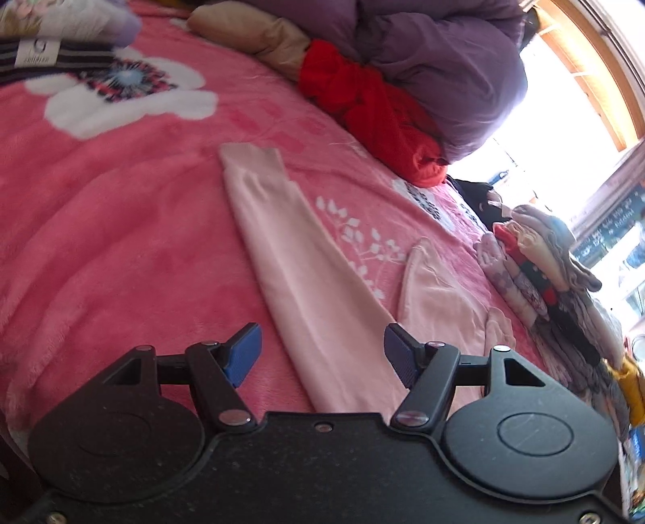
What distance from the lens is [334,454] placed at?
0.049 metres

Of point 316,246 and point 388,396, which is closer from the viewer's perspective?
point 388,396

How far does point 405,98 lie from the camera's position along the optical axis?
0.538 meters

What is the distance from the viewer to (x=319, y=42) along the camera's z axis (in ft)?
1.454

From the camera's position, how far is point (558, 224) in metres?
0.461

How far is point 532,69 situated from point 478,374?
3448mm

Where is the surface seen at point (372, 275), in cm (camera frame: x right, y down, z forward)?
(4.7, 1.5, 28.9)

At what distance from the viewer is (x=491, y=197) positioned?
1.087m

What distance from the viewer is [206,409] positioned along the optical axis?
0.202ft

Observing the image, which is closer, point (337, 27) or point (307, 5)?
point (307, 5)

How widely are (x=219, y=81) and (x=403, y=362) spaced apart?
1.284 feet

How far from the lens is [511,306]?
564mm

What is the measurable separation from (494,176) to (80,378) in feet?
12.039

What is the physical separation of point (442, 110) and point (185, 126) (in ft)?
1.647

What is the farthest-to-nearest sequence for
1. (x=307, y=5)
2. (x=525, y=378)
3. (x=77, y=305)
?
(x=307, y=5), (x=77, y=305), (x=525, y=378)

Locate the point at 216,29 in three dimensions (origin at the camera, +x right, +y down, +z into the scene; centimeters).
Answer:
(-19.4, -41.5, 39.6)

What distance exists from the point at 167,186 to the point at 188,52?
1.022ft

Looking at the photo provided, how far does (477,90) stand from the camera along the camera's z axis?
0.470 metres

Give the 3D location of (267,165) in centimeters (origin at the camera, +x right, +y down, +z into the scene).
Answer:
(-5.0, -8.5, 25.5)

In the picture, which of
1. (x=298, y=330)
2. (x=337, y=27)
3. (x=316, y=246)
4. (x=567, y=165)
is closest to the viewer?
(x=298, y=330)

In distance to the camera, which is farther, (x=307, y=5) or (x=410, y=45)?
(x=410, y=45)

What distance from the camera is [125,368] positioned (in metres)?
0.072

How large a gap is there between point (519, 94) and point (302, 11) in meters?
0.509
